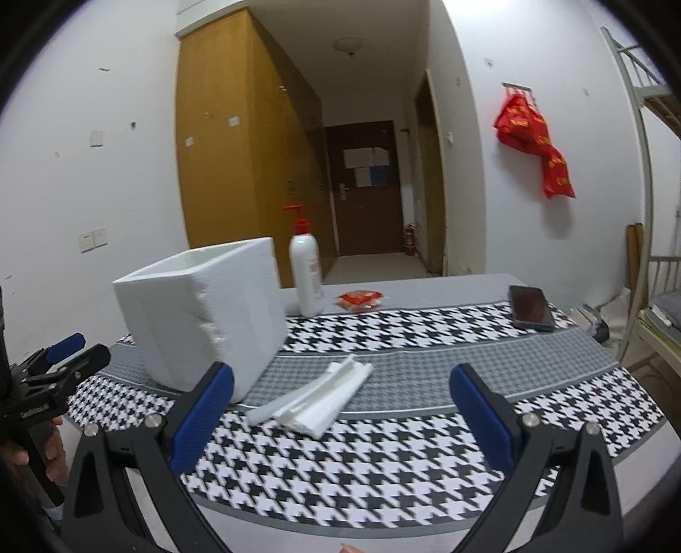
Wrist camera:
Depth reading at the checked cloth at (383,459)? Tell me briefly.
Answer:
Estimated at 18.8 cm.
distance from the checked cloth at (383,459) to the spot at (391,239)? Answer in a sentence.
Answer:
I get 390.1 cm.
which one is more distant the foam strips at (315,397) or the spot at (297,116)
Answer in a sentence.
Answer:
It would be the spot at (297,116).
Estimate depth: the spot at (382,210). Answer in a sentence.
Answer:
It's 377.4 cm away.
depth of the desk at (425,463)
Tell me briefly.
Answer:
17.5 cm from the camera.
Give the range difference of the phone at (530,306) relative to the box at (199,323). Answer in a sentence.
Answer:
The phone at (530,306) sits 13.6 cm further back.
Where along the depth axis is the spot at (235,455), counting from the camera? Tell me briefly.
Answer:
Approximately 19.8 cm.
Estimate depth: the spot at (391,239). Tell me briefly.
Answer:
Around 390.8 cm.
